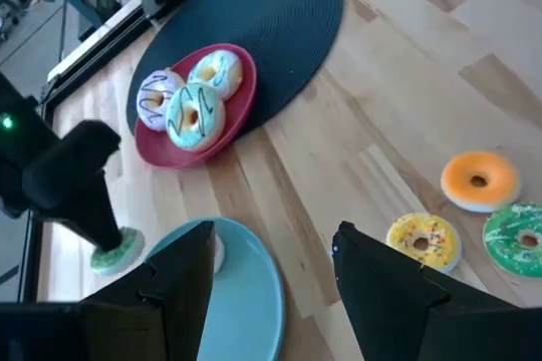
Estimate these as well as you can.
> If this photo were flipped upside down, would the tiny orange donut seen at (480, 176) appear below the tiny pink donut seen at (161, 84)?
no
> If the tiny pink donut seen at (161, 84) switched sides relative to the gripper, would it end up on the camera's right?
yes
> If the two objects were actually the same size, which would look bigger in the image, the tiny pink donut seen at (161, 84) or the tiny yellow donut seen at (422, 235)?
the tiny yellow donut
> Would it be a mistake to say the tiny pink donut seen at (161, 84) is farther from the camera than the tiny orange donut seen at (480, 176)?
no
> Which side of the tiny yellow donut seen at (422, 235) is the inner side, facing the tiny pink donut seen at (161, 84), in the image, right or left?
left
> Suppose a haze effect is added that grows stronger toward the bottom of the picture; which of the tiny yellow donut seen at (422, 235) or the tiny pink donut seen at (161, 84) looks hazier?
the tiny yellow donut
